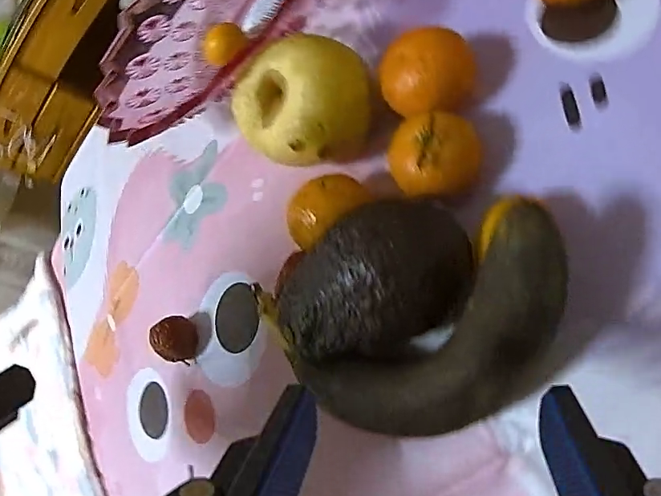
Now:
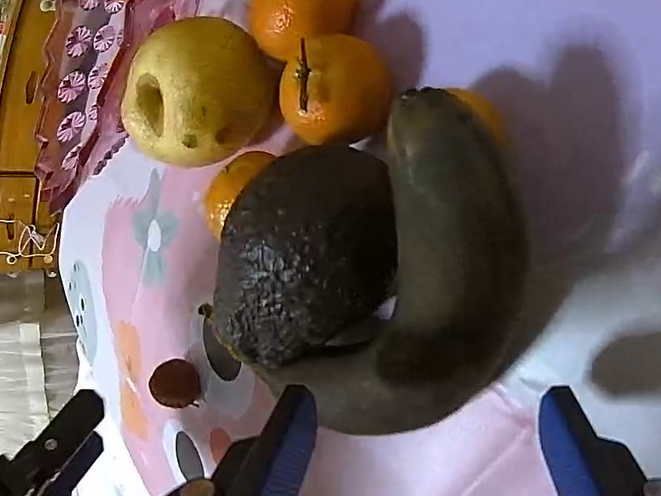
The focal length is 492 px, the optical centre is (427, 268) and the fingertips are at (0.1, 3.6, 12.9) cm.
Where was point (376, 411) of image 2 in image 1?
[397, 415]
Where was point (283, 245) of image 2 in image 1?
[385, 270]
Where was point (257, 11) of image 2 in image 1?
[391, 64]
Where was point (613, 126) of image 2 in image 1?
[634, 263]
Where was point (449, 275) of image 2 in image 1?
[505, 332]
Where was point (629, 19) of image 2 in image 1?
out of view
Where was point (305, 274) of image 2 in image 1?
[394, 296]
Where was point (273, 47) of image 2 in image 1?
[396, 100]
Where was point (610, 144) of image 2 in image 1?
[628, 274]
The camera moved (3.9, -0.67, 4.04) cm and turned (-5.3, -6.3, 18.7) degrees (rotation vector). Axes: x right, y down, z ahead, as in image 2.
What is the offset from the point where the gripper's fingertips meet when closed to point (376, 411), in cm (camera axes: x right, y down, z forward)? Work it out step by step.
In image 1: (397, 415)
Lens distortion: small
Corrected for the turn = (397, 415) rotated by (5.3, 6.3, -18.7) degrees = (491, 361)
Parallax in x = 491 − 376 = 115 px
Pixels from centre = 491 − 427 = 64 px
Depth = (focal length × move right − pixels from centre × move ahead) / parallax = (492 × 3.9 − 64 × 4.04) / 115 = (1918.8 − 258.56) / 115 = 1660.24 / 115 = 14.4 cm
Right of the camera = (x − centre x) × depth / focal length = (376 − 427) × 14.4 / 492 = -1.5 cm
Down from the camera = (y − centre y) × depth / focal length = (411 − 268) × 14.4 / 492 = 4.2 cm
From the fingertips = (right, down, depth) − fingertips = (-1.5, 4.2, 14.4) − (0.1, 3.6, 12.9) = (-1.6, 0.6, 1.5) cm
Between the fingers? maybe
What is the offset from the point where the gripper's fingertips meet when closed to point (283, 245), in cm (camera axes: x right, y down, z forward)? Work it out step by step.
In image 1: (385, 270)
Lens distortion: small
Corrected for the turn = (385, 270) rotated by (5.3, 6.3, -18.7) degrees = (434, 230)
Parallax in x = 434 − 283 = 151 px
Pixels from centre = 434 − 427 = 7 px
Depth = (focal length × move right − pixels from centre × move ahead) / parallax = (492 × 3.9 − 7 × 4.04) / 151 = (1918.8 − 28.28) / 151 = 1890.52 / 151 = 12.5 cm
Right of the camera = (x − centre x) × depth / focal length = (283 − 427) × 12.5 / 492 = -3.7 cm
Down from the camera = (y − centre y) × depth / focal length = (245 − 268) × 12.5 / 492 = -0.6 cm
From the fingertips = (right, down, depth) − fingertips = (-3.7, -0.6, 12.5) − (0.1, 3.6, 12.9) = (-3.8, -4.2, -0.4) cm
Between the fingers? no
